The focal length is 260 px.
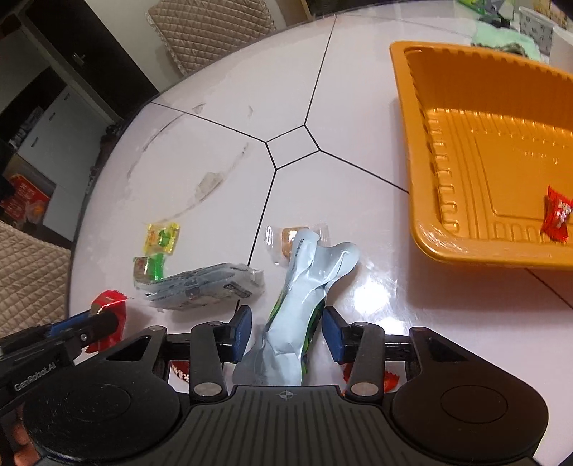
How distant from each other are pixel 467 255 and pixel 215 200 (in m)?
0.220

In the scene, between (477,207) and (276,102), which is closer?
(477,207)

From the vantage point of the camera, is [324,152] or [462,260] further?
[324,152]

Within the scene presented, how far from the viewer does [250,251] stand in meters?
0.214

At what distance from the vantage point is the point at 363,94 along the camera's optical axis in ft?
0.820

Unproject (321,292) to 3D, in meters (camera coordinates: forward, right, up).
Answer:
(0.141, 0.019, -0.024)

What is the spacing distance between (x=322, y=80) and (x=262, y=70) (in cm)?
12.0

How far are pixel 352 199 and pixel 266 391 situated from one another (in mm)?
171

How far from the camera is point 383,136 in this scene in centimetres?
21.7

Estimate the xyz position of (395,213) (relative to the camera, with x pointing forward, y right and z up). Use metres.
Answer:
(0.186, 0.081, 0.025)

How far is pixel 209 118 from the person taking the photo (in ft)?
1.070

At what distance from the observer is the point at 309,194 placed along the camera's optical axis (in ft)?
0.712

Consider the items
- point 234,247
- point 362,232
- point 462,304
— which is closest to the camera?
point 462,304

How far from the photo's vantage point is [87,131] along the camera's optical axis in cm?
192.7

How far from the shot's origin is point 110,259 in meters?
0.279

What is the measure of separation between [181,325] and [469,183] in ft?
0.859

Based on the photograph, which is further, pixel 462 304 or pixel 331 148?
pixel 331 148

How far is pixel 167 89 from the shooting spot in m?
0.454

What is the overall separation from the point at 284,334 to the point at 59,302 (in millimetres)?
899

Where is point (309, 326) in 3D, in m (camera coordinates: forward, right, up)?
(0.137, 0.012, -0.041)

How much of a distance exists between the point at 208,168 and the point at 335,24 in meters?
0.382

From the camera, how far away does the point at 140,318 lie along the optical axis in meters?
0.226

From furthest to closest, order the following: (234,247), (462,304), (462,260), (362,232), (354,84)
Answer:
(354,84) → (234,247) → (362,232) → (462,304) → (462,260)
